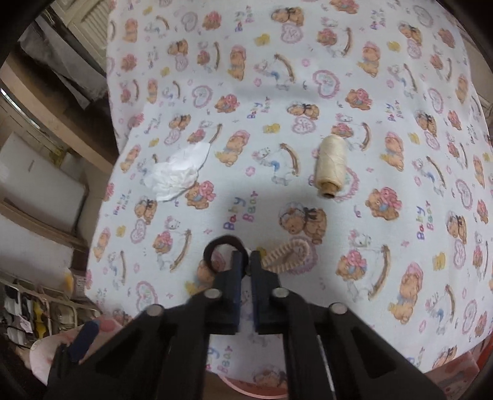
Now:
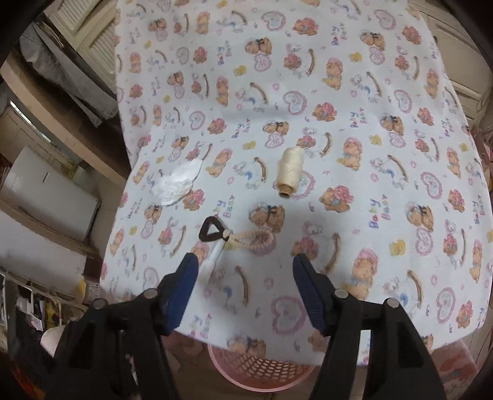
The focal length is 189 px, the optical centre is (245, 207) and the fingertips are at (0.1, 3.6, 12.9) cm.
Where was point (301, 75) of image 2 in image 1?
[336, 54]
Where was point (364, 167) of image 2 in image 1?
[407, 168]
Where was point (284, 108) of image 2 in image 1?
[314, 88]
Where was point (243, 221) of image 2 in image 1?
[271, 227]
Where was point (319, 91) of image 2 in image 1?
[354, 75]
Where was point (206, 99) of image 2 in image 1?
[215, 72]
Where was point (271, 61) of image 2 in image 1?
[302, 33]
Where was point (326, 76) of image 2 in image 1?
[362, 60]
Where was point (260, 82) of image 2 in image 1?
[287, 55]
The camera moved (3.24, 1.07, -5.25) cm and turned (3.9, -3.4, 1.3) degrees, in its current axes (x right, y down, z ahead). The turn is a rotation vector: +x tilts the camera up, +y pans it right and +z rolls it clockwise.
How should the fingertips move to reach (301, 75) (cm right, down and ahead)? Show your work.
Same point in image 1: (336, 54)
Lens distortion: too large to triangulate
Depth by eye ≈ 20.0 cm
Right of the camera ≈ 7.6 cm
Down from the camera ≈ -17.8 cm
From the fingertips = (right, down, depth) - fingertips = (7.6, -17.8, 20.0) - (0.1, 3.6, 12.9) = (7.5, -21.4, 7.1) cm
Between the fingers? no
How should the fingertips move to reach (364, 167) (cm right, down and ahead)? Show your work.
Same point in image 1: (407, 168)
Lens distortion: too large to triangulate
Depth by eye ≈ 17.4 cm
Right of the camera ≈ 13.0 cm
Down from the camera ≈ -4.4 cm
From the fingertips = (right, down, depth) - fingertips = (13.0, -4.4, 17.4) - (0.1, 3.6, 12.9) = (12.9, -8.0, 4.5) cm
Between the fingers? no
